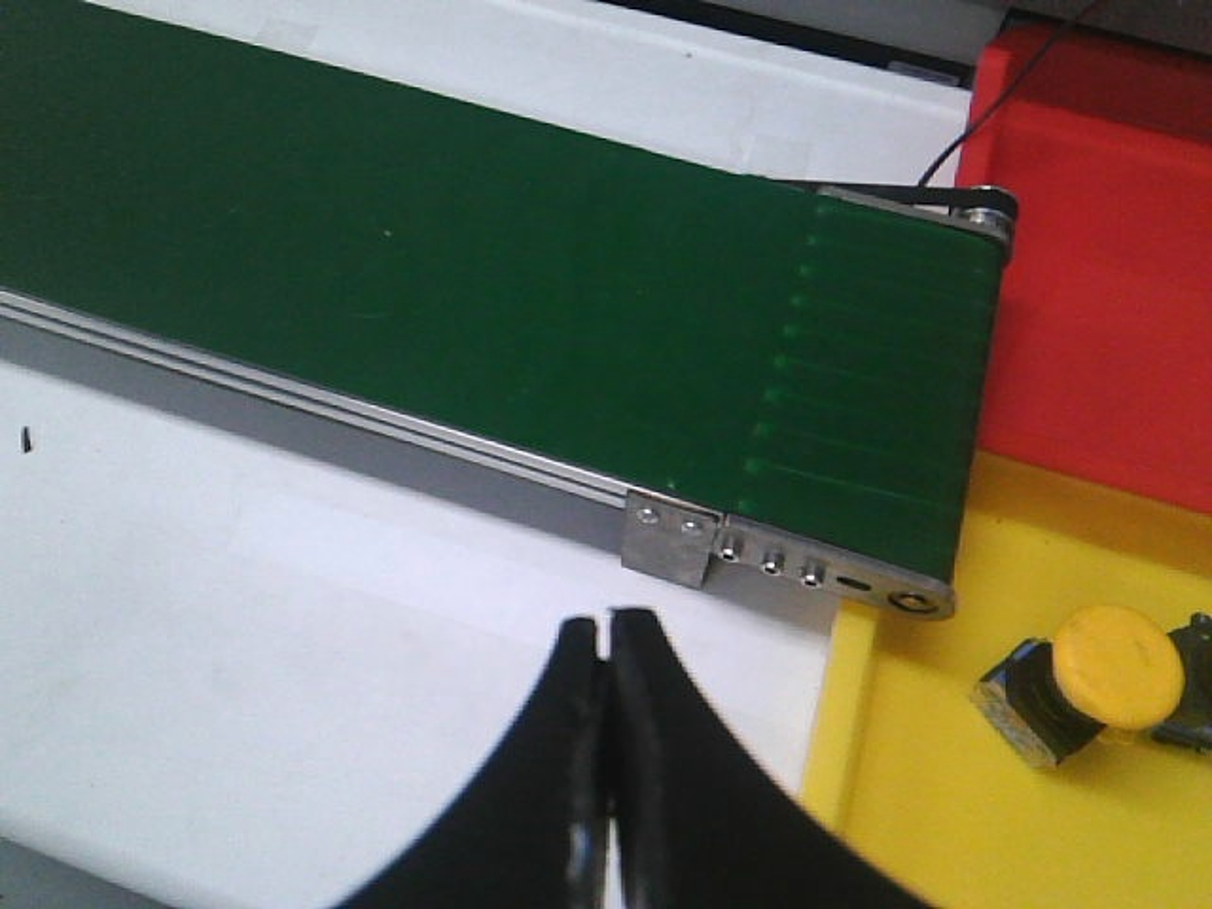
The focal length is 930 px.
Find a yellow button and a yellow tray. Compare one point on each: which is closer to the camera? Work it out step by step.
Yellow button: at (1118, 667), depth ~ 28.7 cm
Yellow tray: at (911, 777), depth ~ 34.3 cm
Comparison: 28.7 < 34.3
Closer: yellow button
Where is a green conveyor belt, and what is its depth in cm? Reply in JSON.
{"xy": [743, 345], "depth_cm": 35.0}
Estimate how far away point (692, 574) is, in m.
0.366
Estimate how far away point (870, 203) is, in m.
0.383
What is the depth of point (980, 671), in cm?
36.2
